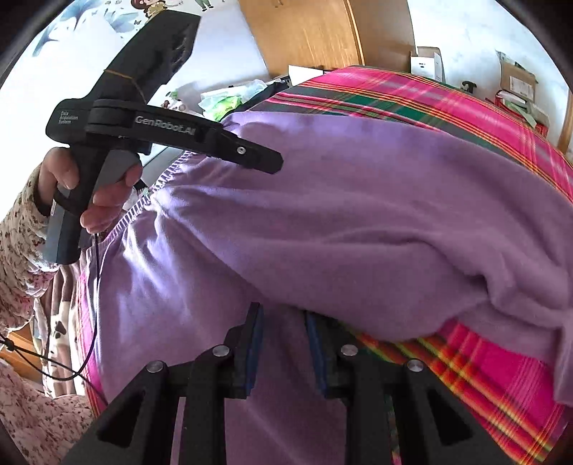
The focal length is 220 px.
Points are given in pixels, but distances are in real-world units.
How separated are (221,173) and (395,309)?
0.196 meters

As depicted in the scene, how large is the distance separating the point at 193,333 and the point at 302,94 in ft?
1.197

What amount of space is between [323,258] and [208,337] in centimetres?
8.0

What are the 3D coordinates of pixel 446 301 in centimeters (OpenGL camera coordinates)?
(7.8, -2.5, -8.3)

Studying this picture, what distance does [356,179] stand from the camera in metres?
0.151

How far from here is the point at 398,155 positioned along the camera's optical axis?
153 mm

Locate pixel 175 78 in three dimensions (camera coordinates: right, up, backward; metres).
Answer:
(-0.661, 1.048, -0.892)

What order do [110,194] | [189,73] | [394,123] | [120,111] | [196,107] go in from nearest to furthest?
[120,111] < [110,194] < [394,123] < [189,73] < [196,107]

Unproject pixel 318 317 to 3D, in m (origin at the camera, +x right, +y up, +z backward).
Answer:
(0.016, -0.032, -0.099)

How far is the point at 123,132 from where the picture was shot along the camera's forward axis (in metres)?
0.077

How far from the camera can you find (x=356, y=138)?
0.585 ft

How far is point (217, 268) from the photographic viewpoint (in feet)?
0.459

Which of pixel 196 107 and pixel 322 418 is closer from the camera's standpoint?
pixel 322 418

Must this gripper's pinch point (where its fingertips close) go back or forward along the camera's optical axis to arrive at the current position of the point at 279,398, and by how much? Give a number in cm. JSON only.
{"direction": "back", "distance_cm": 3.8}

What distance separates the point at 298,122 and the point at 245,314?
8.26 inches

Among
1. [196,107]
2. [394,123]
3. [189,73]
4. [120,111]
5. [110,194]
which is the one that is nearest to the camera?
[120,111]

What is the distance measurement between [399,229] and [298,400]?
103 mm

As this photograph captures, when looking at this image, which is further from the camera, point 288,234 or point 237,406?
point 288,234

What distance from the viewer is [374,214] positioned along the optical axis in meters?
0.123

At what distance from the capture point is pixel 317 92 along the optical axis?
28.8 centimetres

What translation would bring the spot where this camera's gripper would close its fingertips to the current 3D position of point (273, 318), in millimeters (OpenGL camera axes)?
(-7, 0, 14)

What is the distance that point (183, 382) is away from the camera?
0.207 ft

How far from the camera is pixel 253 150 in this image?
0.143 m

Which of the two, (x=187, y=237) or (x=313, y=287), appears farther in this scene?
(x=187, y=237)

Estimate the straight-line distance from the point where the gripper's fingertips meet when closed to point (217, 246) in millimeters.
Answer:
63

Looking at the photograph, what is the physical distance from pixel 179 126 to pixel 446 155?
0.626 ft

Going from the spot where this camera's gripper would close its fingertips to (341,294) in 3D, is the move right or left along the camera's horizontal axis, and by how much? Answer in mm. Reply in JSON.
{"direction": "right", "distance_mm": 26}
